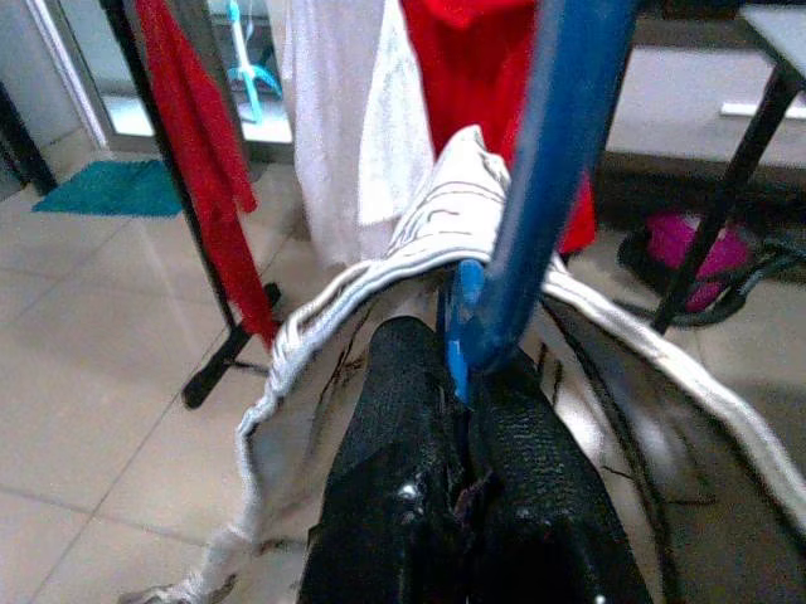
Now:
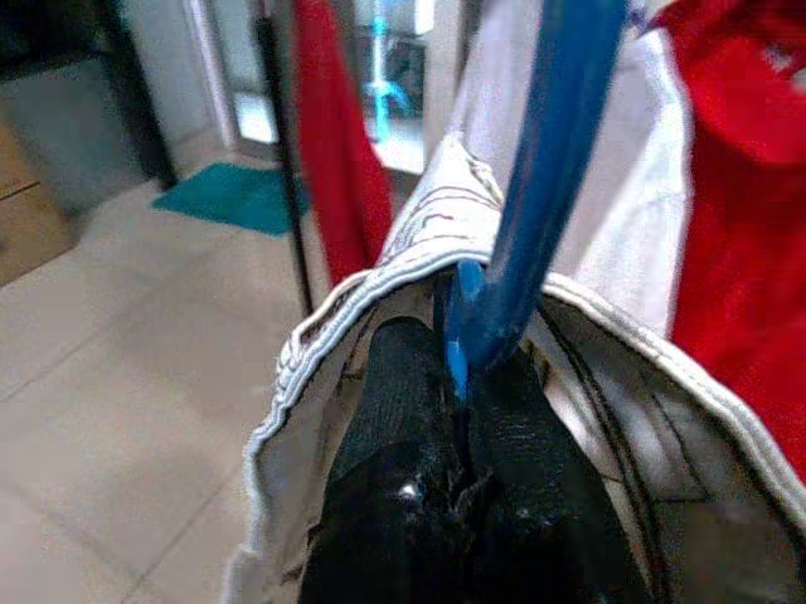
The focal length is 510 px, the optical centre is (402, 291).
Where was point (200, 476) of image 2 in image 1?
[125, 431]
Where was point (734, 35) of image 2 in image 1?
out of view
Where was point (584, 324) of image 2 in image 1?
on the gripper
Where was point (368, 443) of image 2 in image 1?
on the gripper
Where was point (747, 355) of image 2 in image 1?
hidden
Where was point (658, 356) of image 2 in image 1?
on the gripper
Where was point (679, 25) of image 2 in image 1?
out of view
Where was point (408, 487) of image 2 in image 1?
on the gripper
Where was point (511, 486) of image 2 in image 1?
on the gripper
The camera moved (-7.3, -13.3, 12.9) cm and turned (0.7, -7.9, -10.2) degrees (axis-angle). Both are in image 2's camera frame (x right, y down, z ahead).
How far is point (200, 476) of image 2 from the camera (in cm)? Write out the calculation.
Same point in image 1: (125, 431)
Lens distortion: small
With the camera's turn undone = (125, 431) rotated by (-0.7, 7.9, 10.2) degrees = (190, 386)
Disparity in y = 386 - 476 = -90 px
Pixels from centre = 386 - 291 = 95 px
Depth = (focal length * move down - pixels from centre * move ahead) / disparity = (510 * (-13.3) - 95 * 12.9) / (-90) = (-6783 - 1225.5) / (-90) = -8008.5 / (-90) = 89.0 cm
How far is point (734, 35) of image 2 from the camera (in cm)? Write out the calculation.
Same point in image 1: out of view, so can't triangulate
Depth by eye: about 35.8 cm
